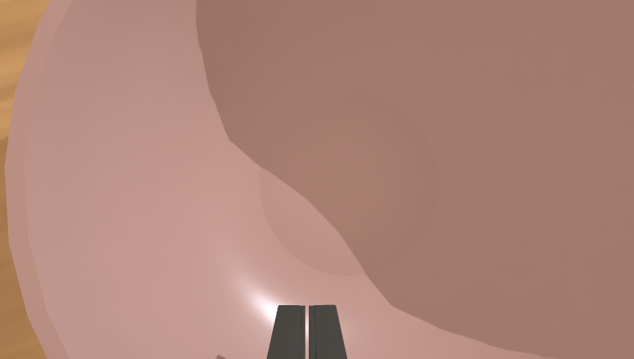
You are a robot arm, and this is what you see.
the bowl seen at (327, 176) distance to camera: 133 mm
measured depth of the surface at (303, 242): 131 mm
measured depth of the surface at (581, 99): 119 mm
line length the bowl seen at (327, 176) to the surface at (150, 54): 60 mm
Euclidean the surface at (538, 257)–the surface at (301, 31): 95 mm
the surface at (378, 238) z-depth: 135 mm
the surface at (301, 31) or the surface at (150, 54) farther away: The surface at (301, 31)
